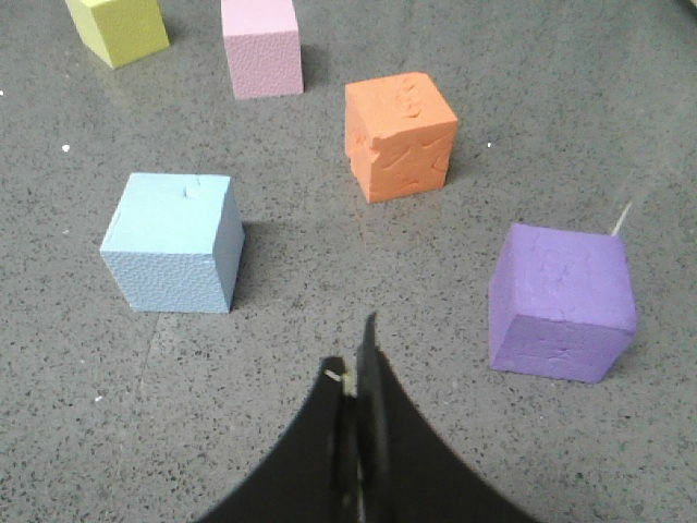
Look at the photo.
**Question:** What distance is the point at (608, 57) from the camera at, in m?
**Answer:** 0.505

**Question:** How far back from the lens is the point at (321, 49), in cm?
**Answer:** 51.6

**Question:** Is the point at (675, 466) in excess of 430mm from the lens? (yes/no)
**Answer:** No.

